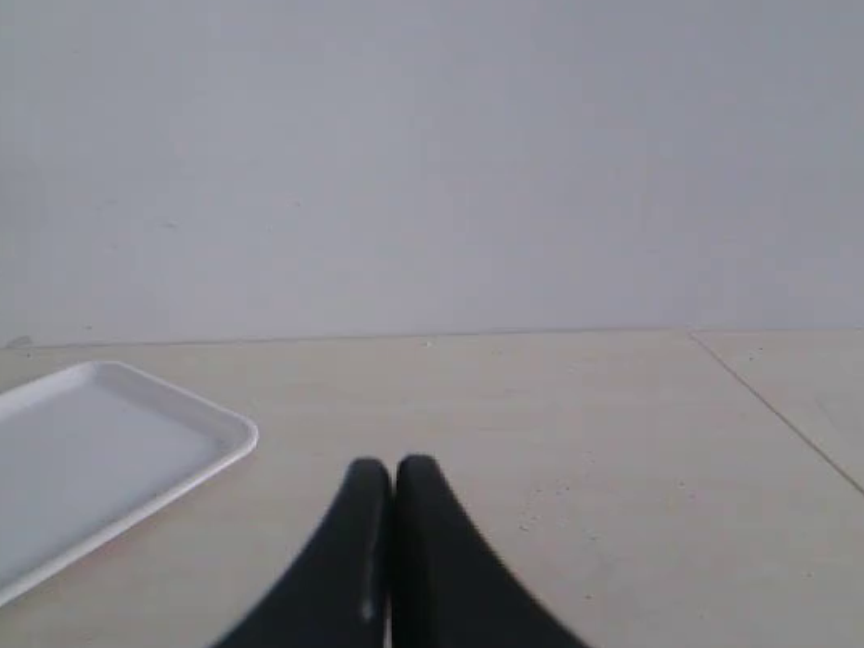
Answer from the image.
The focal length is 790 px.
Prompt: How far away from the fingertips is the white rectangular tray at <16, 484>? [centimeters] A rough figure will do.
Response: The white rectangular tray at <16, 484> sits 45 cm from the gripper's fingertips.

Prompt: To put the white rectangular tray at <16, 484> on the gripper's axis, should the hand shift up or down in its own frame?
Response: For pointing at the white rectangular tray at <16, 484>, the required vertical shift in the gripper's frame is down.

